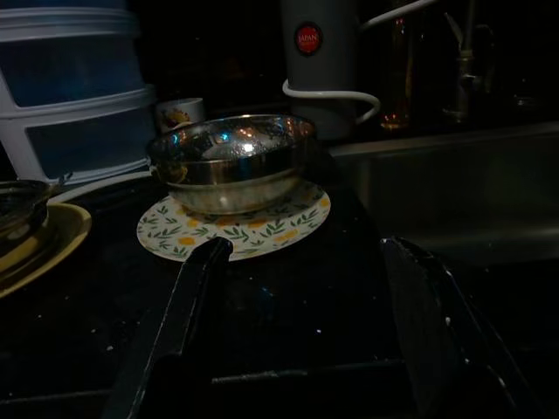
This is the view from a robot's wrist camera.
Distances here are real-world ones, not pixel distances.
**Measure the spot at pixel (30, 99) to the spot at pixel (227, 166), straight line.**
36.0 centimetres.

**is the spot at pixel (30, 99) nearer to camera compared to the spot at pixel (304, 83)
(Y/N)**
Y.

**What is the range offset of the spot at pixel (364, 175) behind the spot at pixel (238, 126)?**
19.3 centimetres.

**Estimate the distance between the camera and the spot at pixel (227, 166).**
29.8 centimetres.

**closest to cam between the spot at pixel (335, 171) and the spot at pixel (452, 133)?**
The spot at pixel (335, 171).

